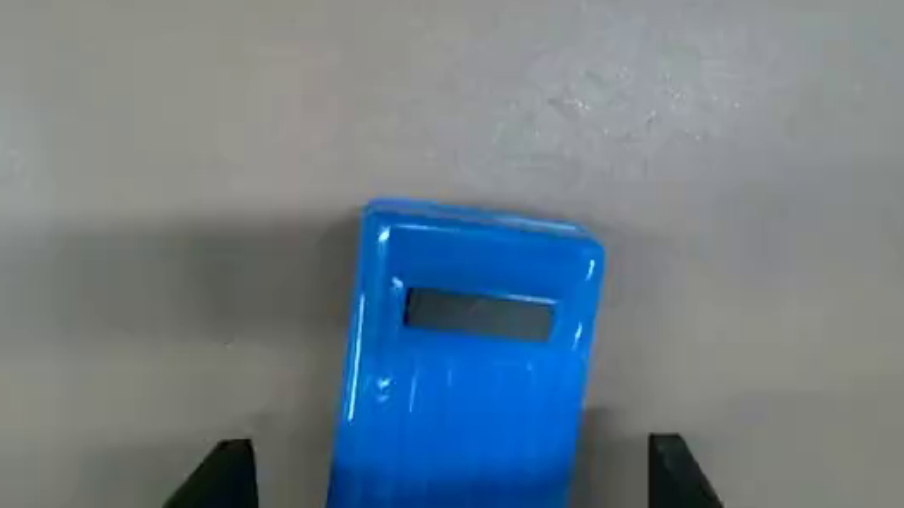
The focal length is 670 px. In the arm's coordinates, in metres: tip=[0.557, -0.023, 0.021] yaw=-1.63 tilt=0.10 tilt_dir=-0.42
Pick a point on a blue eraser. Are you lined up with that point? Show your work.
Blue eraser: at (476, 303)
Going straight down, the gripper lands at: (458, 441)
Error right in the picture ≈ 0.004 m
Error up in the picture ≈ 0.035 m
Picture right, in the arm's axes = (cos(yaw), sin(yaw)) = (cos(-1.63), sin(-1.63)) = (-0.059, -0.998)
Picture up, in the arm's axes = (-sin(yaw), cos(yaw)) = (0.998, -0.059)
Move = error right × picture right + error up × picture up = 0.004 × (-0.059, -0.998) + 0.035 × (0.998, -0.059) = (0.035, -0.006) m
Target = tip + move = (0.557, -0.023) + (0.035, -0.006) = (0.592, -0.029) m
Distance to move = √(0.035² + (-0.006)²) = 0.036 m
Lined up (within 0.02 m)? 0.036 ≥ 0.02, so no
